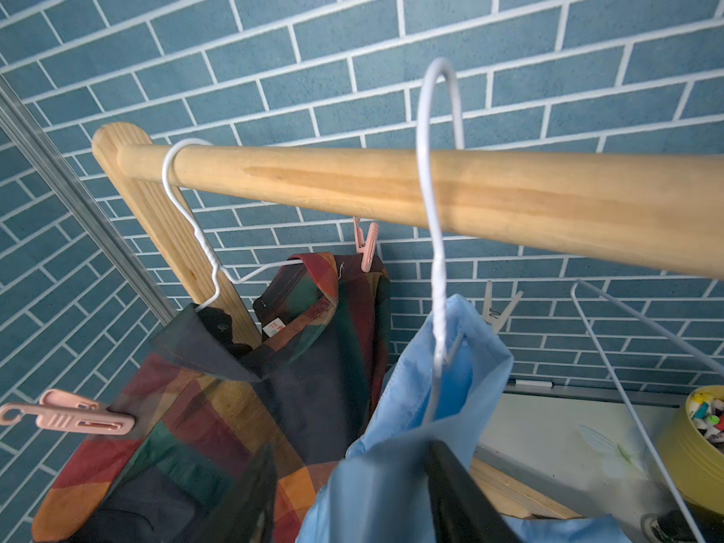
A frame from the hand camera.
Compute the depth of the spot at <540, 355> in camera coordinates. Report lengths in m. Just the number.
0.603
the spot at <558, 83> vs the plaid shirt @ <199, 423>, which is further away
spot at <558, 83>
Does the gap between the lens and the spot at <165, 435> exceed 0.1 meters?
Yes.
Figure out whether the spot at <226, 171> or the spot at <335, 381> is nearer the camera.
spot at <226, 171>
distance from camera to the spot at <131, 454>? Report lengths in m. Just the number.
0.226
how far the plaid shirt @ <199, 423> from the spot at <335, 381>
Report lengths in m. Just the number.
0.138
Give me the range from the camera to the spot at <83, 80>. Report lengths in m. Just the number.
0.426
